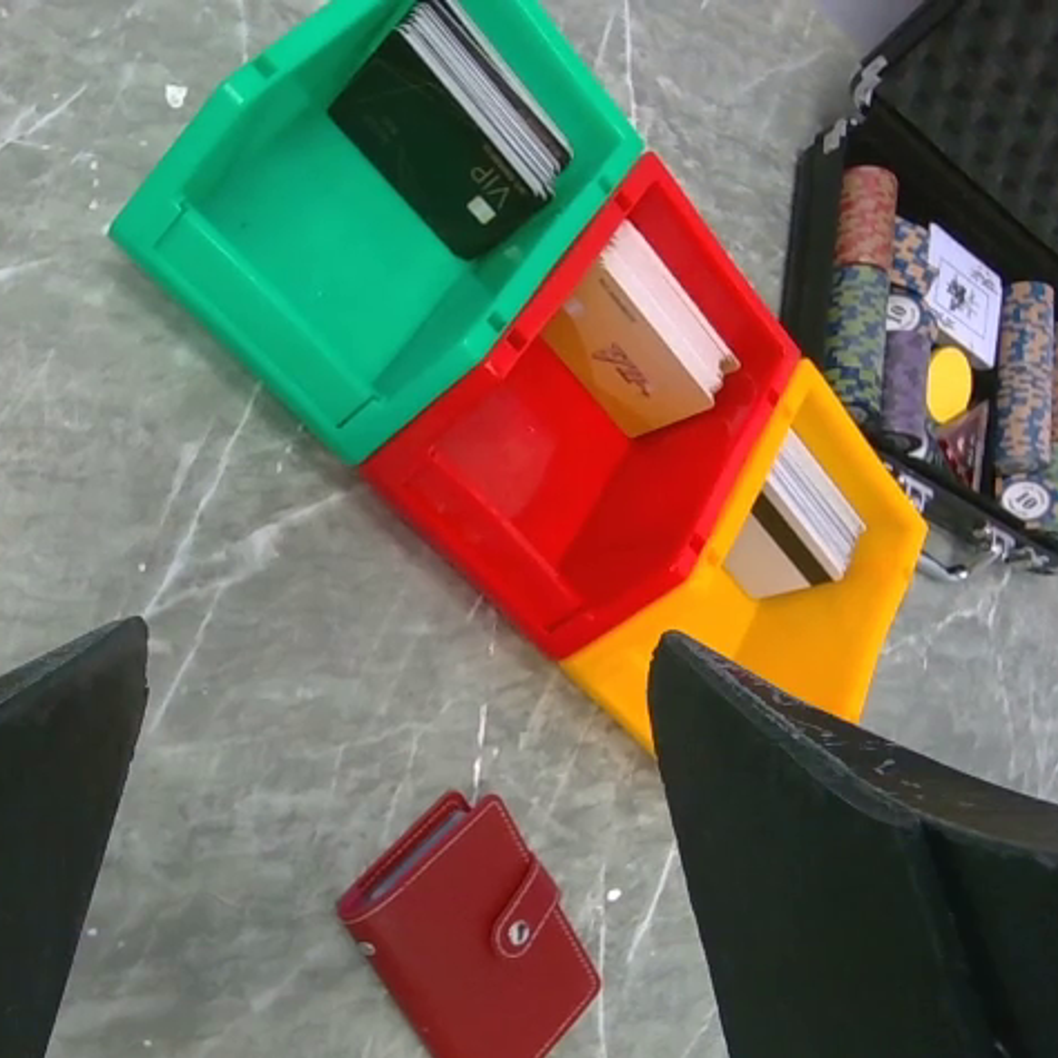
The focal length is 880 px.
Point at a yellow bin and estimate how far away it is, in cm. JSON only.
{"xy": [811, 641], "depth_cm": 43.4}
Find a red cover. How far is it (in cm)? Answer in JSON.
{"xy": [454, 916], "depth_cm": 34.5}
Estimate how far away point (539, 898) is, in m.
0.364
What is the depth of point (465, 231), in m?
0.391
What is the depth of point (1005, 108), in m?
0.540
